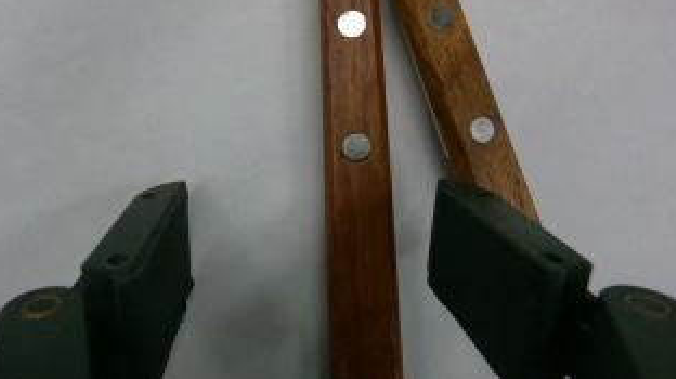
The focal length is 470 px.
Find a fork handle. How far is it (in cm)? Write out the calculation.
Pixel: (464, 107)
Edges: (434, 114), (489, 94)
Size in pixels = sqrt((489 - 434)^2 + (114 - 94)^2) = 59 px
Actual size ≈ 1.3 cm
Distance = focal length * actual size / size in pixels = 470 * 1.3 / 59 = 10.4 cm
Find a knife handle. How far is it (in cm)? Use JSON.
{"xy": [362, 215], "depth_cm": 10.5}
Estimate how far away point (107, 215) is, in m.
0.109
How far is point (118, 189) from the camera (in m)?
0.109
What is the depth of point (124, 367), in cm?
6.4
